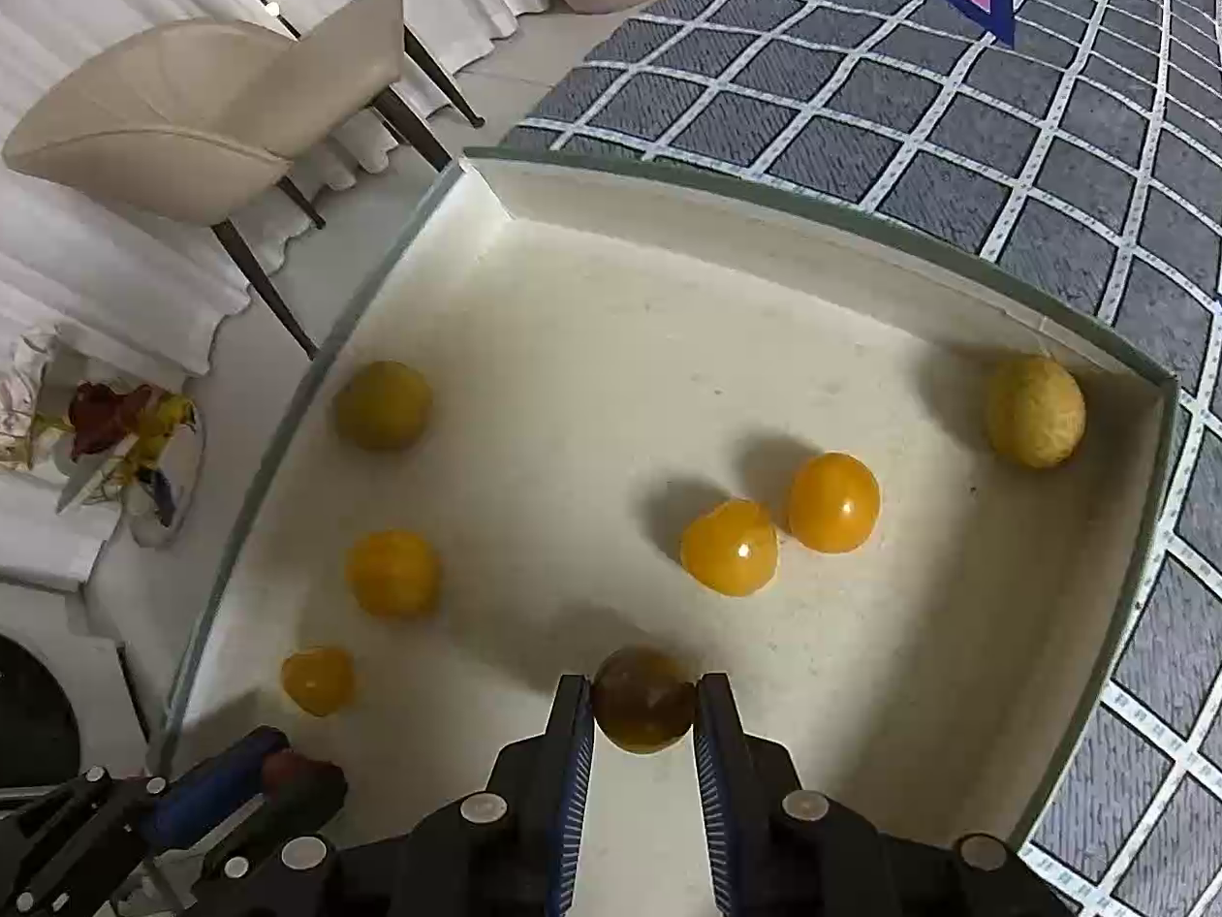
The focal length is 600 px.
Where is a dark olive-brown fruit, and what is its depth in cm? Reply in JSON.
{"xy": [642, 700], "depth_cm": 11.6}
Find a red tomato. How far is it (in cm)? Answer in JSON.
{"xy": [287, 766], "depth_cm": 14.7}
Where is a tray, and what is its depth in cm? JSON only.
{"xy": [1149, 504], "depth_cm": 8.5}
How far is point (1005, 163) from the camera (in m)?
0.139
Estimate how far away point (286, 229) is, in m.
1.103
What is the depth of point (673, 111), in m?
0.180
